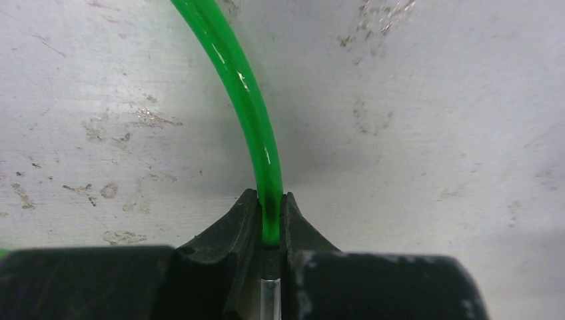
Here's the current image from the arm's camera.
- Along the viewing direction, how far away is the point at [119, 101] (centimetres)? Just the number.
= 12.5
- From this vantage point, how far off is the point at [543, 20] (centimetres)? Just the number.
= 14.1
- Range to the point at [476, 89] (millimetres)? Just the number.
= 155
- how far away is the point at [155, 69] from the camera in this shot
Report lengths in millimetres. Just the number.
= 121
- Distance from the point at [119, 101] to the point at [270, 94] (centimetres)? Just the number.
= 6.7
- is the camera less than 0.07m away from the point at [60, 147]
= No.
